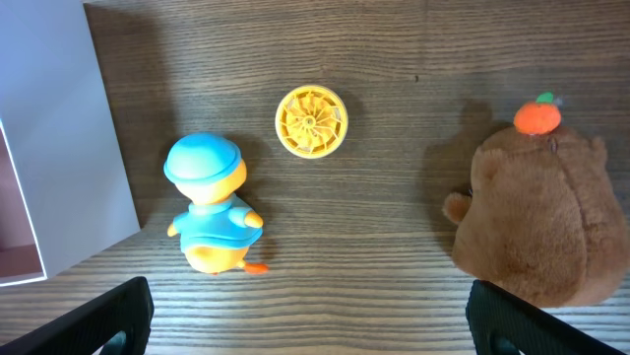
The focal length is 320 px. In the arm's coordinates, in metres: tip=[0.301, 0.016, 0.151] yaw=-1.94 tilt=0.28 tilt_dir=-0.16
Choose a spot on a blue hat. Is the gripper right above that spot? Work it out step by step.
Blue hat: pixel (204, 156)
Where the gripper would land: (325, 189)
Offset right in the picture ~ -0.080 m
Offset up in the picture ~ 0.030 m
Picture right, in the arm's axes = (cos(yaw), sin(yaw)) = (cos(-1.94), sin(-1.94)) = (-0.361, -0.933)
Picture up, in the arm's axes = (-sin(yaw), cos(yaw)) = (0.933, -0.361)
Move = offset right * picture right + offset up * picture up = -0.080 * (-0.361, -0.933) + 0.030 * (0.933, -0.361) = (0.057, 0.064) m
Target = tip + move = (0.301, 0.016) + (0.057, 0.064) = (0.358, 0.080) m
Distance to move = sqrt(0.057**2 + 0.064**2) = 0.086 m
Lined up (within 0.02 m)? 0.086 >= 0.02, so no
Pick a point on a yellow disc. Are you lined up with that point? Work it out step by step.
Yellow disc: pixel (311, 113)
Where the gripper would land: (325, 189)
Offset right in the picture ~ -0.010 m
Offset up in the picture ~ 0.058 m
Picture right, in the arm's axes = (cos(yaw), sin(yaw)) = (cos(-1.94), sin(-1.94)) = (-0.361, -0.933)
Picture up, in the arm's axes = (-sin(yaw), cos(yaw)) = (0.933, -0.361)
Move = offset right * picture right + offset up * picture up = -0.010 * (-0.361, -0.933) + 0.058 * (0.933, -0.361) = (0.058, -0.012) m
Target = tip + move = (0.301, 0.016) + (0.058, -0.012) = (0.359, 0.004) m
Distance to move = sqrt(0.058**2 + (-0.012)**2) = 0.059 m
Lined up (within 0.02 m)? 0.059 >= 0.02, so no
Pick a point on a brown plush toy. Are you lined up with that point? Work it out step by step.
Brown plush toy: pixel (543, 242)
Where the gripper would land: (325, 189)
Offset right in the picture ~ 0.122 m
Offset up in the picture ~ -0.012 m
Picture right, in the arm's axes = (cos(yaw), sin(yaw)) = (cos(-1.94), sin(-1.94)) = (-0.361, -0.933)
Picture up, in the arm's axes = (-sin(yaw), cos(yaw)) = (0.933, -0.361)
Move = offset right * picture right + offset up * picture up = 0.122 * (-0.361, -0.933) + (-0.012) * (0.933, -0.361) = (-0.055, -0.109) m
Target = tip + move = (0.301, 0.016) + (-0.055, -0.109) = (0.246, -0.093) m
Distance to move = sqrt((-0.055)**2 + (-0.109)**2) = 0.122 m
Lined up (within 0.02 m)? 0.122 >= 0.02, so no
